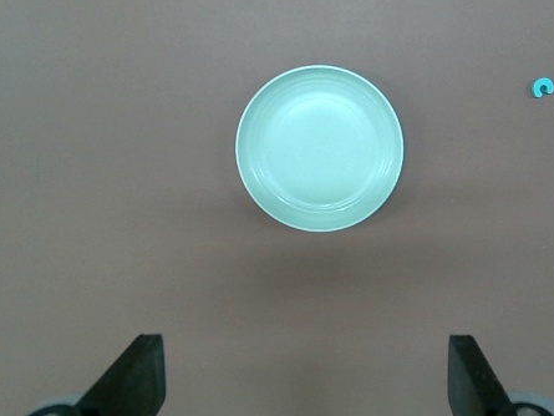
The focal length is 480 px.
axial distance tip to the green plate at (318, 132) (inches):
16.8
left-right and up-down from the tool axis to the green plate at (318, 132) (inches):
0.5 to the left; 2.4 up
